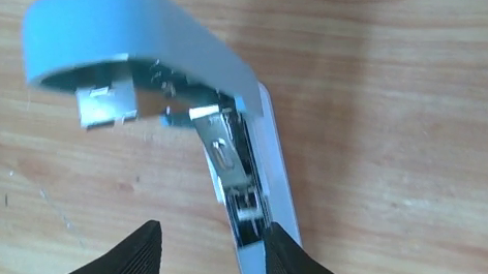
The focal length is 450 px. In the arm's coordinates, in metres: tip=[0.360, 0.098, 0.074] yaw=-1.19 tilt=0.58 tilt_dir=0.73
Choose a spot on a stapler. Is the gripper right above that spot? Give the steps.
Stapler: at (119, 51)
Where the gripper would land: (225, 207)
Offset right in the picture ≈ -0.001 m
Offset up in the picture ≈ 0.061 m
Picture right, in the arm's axes = (cos(yaw), sin(yaw)) = (cos(-1.19), sin(-1.19)) = (0.372, -0.928)
Picture up, in the arm's axes = (-sin(yaw), cos(yaw)) = (0.928, 0.372)
Move = offset right · picture right + offset up · picture up = -0.001 · (0.372, -0.928) + 0.061 · (0.928, 0.372) = (0.056, 0.024) m
Goal = tip + move = (0.360, 0.098) + (0.056, 0.024) = (0.416, 0.122) m
Distance to move = √(0.056² + 0.024²) = 0.061 m
Lined up (within 0.02 m)? 0.061 ≥ 0.02, so no
